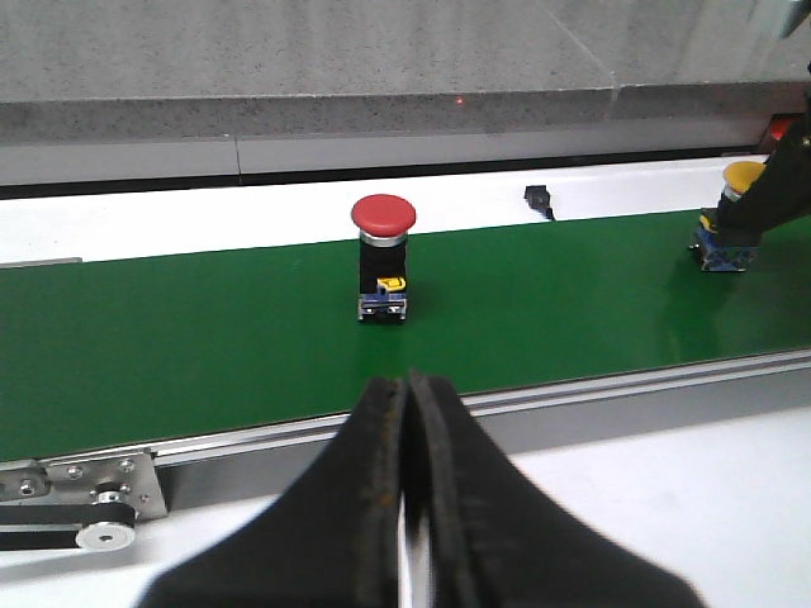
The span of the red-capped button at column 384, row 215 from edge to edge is 3.5 centimetres.
